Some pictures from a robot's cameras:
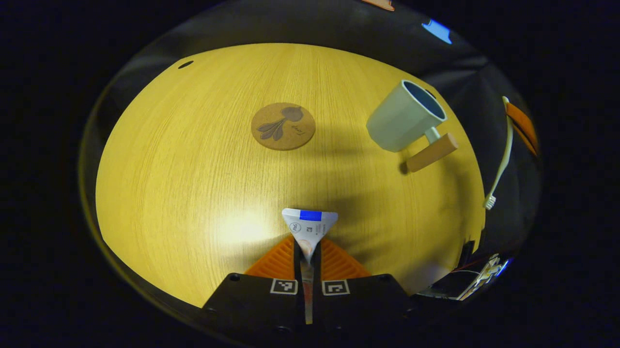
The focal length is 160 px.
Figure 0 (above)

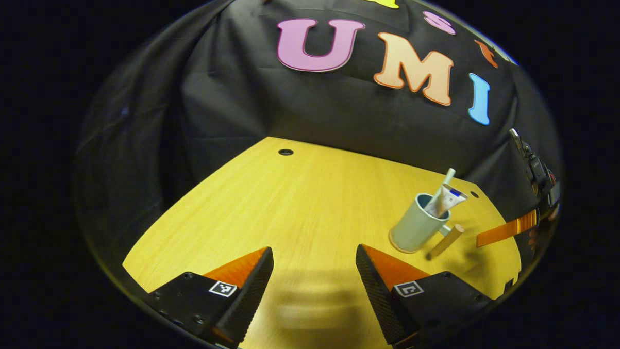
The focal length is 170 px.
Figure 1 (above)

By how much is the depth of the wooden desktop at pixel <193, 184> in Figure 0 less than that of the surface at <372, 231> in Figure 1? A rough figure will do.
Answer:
15 centimetres.
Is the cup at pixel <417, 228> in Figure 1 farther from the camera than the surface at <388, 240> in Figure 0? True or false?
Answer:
True.
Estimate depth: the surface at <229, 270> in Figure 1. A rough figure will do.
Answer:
9 centimetres.
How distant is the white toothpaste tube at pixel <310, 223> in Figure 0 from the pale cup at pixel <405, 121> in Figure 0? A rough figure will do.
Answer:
17 centimetres.
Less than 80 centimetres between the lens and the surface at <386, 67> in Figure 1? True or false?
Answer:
True.
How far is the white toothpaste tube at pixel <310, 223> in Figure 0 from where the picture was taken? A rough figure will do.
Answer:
13 centimetres.
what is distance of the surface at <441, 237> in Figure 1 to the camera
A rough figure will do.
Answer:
28 centimetres.
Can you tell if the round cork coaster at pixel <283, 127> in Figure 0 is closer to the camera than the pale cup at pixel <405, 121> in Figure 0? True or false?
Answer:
False.
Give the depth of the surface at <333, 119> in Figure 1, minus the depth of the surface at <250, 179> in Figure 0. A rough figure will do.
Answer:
41 centimetres.
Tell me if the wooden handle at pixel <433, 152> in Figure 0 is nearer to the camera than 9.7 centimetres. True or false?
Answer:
False.
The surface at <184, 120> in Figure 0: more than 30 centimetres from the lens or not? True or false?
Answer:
False.
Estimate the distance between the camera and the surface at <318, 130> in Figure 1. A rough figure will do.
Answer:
61 centimetres.
